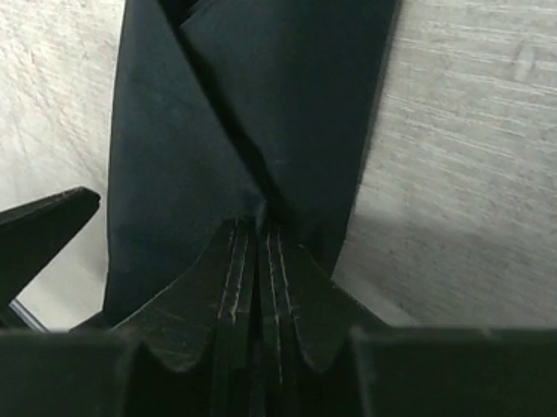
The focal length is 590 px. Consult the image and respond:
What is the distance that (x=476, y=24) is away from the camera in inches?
4.07

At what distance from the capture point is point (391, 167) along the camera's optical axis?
13.0 cm

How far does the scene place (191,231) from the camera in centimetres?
16.1

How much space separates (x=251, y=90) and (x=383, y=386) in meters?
0.10

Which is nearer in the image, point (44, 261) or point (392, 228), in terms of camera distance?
point (392, 228)

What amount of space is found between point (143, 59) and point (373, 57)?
0.06 m

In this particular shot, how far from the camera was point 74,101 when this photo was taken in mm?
224

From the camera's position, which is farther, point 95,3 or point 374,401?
point 95,3

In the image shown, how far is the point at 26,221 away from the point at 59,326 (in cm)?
16.6

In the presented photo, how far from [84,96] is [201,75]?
96mm

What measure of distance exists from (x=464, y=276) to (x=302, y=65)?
57 millimetres

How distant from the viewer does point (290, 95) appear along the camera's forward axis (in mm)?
125

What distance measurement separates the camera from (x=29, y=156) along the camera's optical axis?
279mm

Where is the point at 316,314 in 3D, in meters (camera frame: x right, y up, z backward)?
(0.005, -0.015, -0.086)

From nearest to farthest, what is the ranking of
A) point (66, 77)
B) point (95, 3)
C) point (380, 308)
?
point (380, 308)
point (95, 3)
point (66, 77)

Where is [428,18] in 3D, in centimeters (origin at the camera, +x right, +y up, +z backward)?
(2.8, 3.6, -10.9)

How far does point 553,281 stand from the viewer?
0.11 meters

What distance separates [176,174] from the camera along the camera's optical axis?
0.509 ft

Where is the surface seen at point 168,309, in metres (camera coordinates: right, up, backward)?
(-0.016, -0.015, -0.087)

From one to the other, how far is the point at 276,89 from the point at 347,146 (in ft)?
0.07

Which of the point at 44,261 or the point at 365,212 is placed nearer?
the point at 365,212

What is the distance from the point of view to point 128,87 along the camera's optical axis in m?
0.15

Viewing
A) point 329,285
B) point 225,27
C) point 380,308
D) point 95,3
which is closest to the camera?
point 329,285
